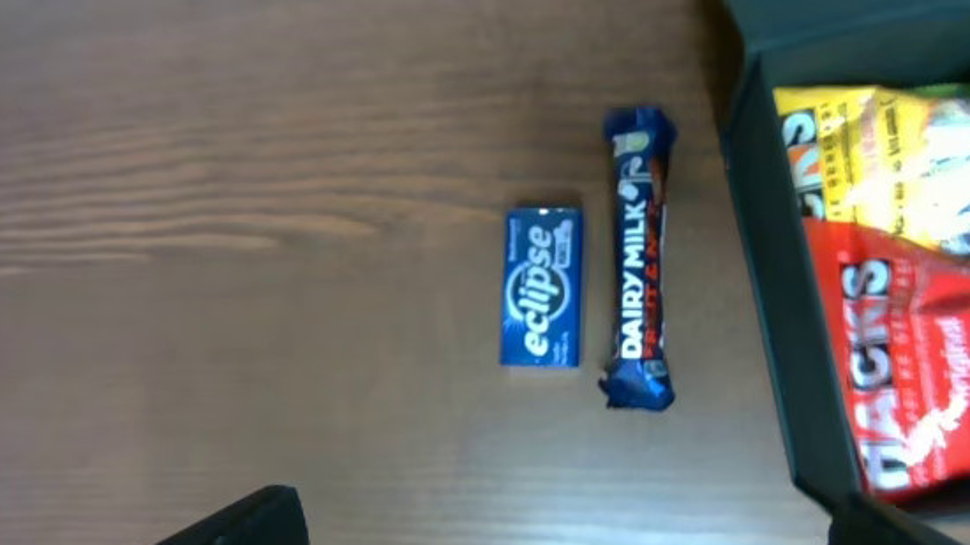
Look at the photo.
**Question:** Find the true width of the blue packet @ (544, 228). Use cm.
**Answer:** 3.8 cm

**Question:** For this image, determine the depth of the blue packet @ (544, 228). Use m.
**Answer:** 0.279 m

